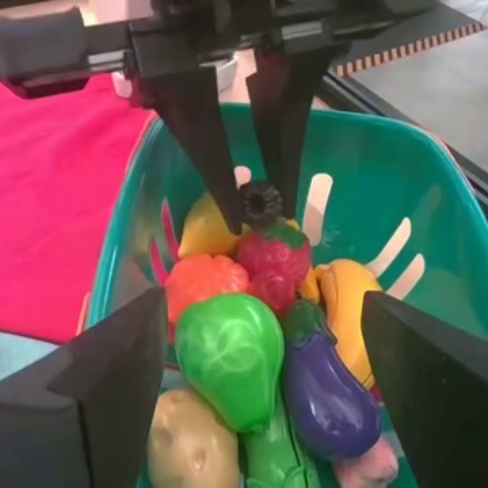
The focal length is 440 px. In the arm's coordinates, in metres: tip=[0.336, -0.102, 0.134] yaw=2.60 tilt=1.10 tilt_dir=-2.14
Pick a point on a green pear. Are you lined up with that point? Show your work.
Green pear: pixel (228, 344)
Going straight down, the gripper lands at: (240, 461)
Offset right in the picture: about -0.008 m
Offset up in the picture: about 0.034 m
Picture right, in the arm's axes = (cos(yaw), sin(yaw)) = (cos(2.60), sin(2.60)) = (-0.857, 0.516)
Picture up, in the arm's axes = (-sin(yaw), cos(yaw)) = (-0.516, -0.857)
Move = offset right * picture right + offset up * picture up = -0.008 * (-0.857, 0.516) + 0.034 * (-0.516, -0.857) = (-0.011, -0.033) m
New position = tip + move = (0.336, -0.102) + (-0.011, -0.033) = (0.325, -0.135) m
Distance to move = sqrt((-0.011)^2 + (-0.033)^2) = 0.035 m
Lined up (within 0.02 m)? 0.035 >= 0.02, so no
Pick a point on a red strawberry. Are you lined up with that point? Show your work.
Red strawberry: pixel (271, 266)
Going straight down, the gripper lands at: (240, 461)
Offset right in the picture: about 0.018 m
Offset up in the picture: about 0.096 m
Picture right, in the arm's axes = (cos(yaw), sin(yaw)) = (cos(2.60), sin(2.60)) = (-0.857, 0.516)
Picture up, in the arm's axes = (-sin(yaw), cos(yaw)) = (-0.516, -0.857)
Move = offset right * picture right + offset up * picture up = 0.018 * (-0.857, 0.516) + 0.096 * (-0.516, -0.857) = (-0.065, -0.073) m
New position = tip + move = (0.336, -0.102) + (-0.065, -0.073) = (0.271, -0.175) m
Distance to move = sqrt((-0.065)^2 + (-0.073)^2) = 0.098 m
Lined up (within 0.02 m)? 0.098 >= 0.02, so no
